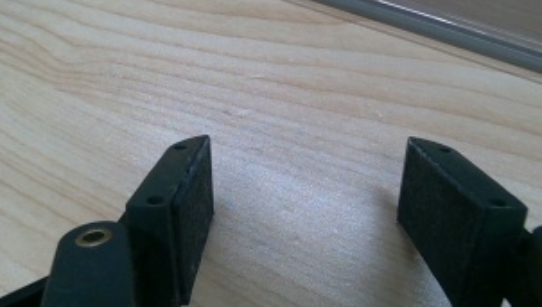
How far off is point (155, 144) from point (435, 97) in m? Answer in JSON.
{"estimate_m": 0.091}
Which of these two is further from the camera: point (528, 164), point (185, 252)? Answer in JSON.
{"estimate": "point (528, 164)"}
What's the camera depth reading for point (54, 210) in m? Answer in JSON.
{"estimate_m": 0.109}
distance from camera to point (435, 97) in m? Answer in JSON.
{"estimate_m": 0.127}
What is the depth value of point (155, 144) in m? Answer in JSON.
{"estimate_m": 0.119}
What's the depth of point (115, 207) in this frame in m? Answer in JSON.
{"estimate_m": 0.109}
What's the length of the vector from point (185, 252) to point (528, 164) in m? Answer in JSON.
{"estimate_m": 0.103}
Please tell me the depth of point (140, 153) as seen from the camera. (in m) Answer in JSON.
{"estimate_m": 0.117}
